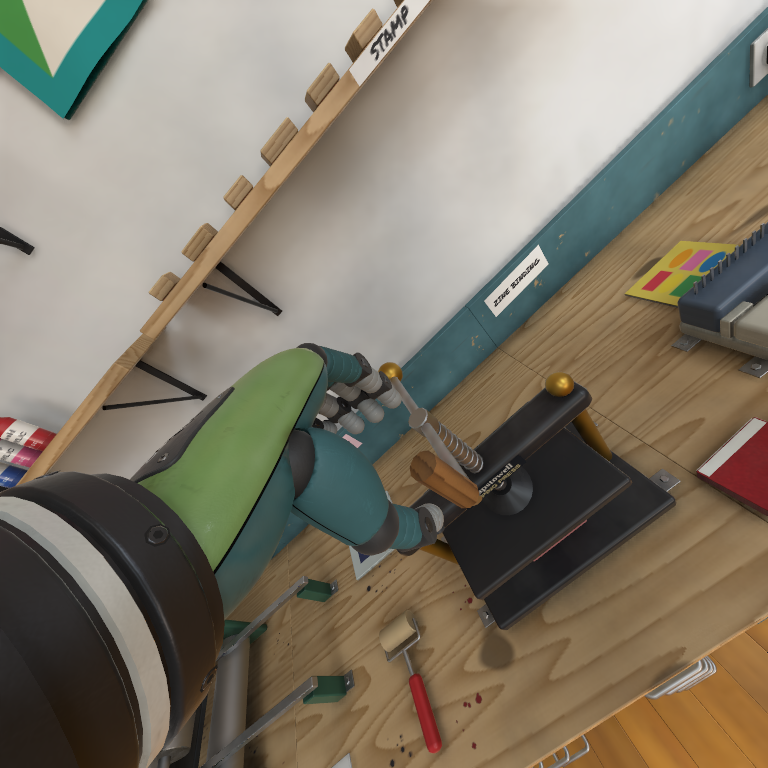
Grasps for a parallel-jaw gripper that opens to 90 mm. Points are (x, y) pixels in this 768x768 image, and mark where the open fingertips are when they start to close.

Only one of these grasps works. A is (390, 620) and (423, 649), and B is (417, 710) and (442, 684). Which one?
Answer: A

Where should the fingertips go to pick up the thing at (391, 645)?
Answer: [[404, 686], [429, 664]]

